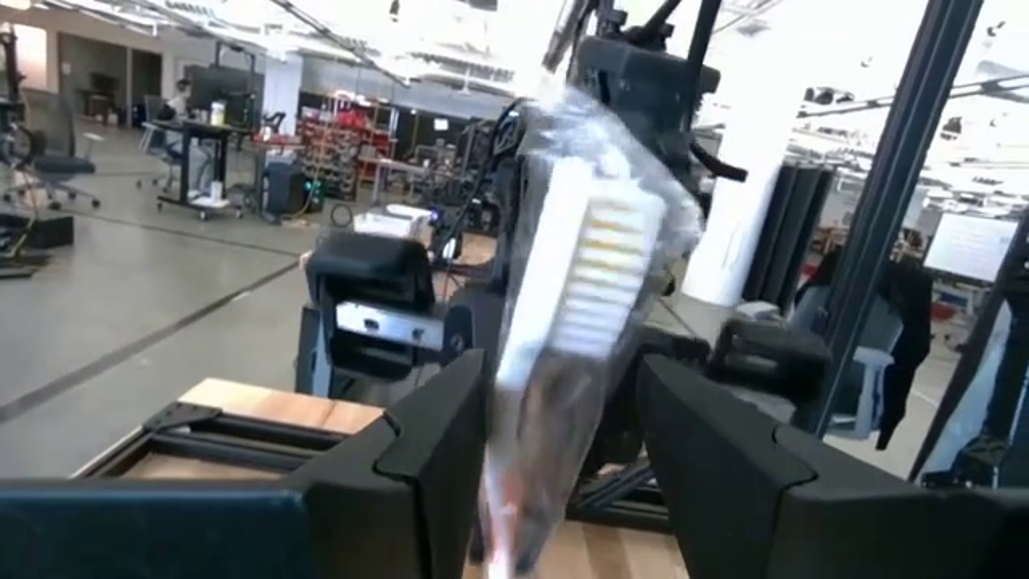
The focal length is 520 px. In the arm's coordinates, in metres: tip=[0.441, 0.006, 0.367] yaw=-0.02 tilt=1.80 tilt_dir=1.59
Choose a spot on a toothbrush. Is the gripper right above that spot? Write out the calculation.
Toothbrush: pixel (602, 217)
Going straight down, the gripper lands at: (534, 539)
Error right in the image: about -0.002 m
Error up in the image: about -0.019 m (measured in the arm's xy plane; from this camera angle, the point appears above the landing spot)
Image right, in the arm's axes = (cos(yaw), sin(yaw)) = (cos(-0.02), sin(-0.02)) = (1.000, -0.020)
Image up, in the arm's axes = (-sin(yaw), cos(yaw)) = (0.020, 1.000)
Move = error right * image right + error up * image up = -0.002 * (1.000, -0.020) + (-0.019) * (0.020, 1.000) = (-0.002, -0.019) m
Target = tip + move = (0.441, 0.006) + (-0.002, -0.019) = (0.439, -0.013) m
Distance to move = sqrt((-0.002)^2 + (-0.019)^2) = 0.019 m
Lined up (within 0.02 m)? 0.019 < 0.02, so yes
